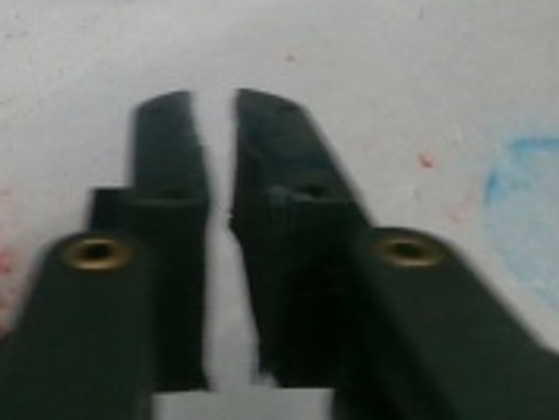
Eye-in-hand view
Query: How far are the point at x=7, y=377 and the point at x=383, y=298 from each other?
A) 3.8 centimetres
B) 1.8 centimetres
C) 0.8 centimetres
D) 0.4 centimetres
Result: A
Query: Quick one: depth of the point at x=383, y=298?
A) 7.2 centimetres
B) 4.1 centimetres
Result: A
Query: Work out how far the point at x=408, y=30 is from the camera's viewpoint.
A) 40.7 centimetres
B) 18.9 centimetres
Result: B
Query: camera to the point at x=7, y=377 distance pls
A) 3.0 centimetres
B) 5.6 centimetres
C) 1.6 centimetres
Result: B
